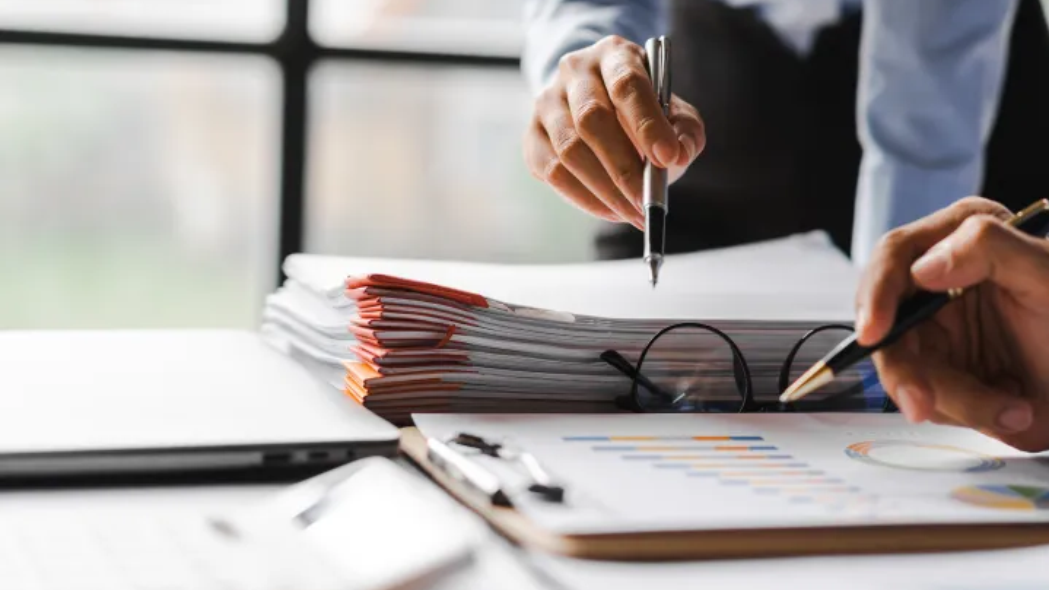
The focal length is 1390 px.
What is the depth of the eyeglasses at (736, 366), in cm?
96.9
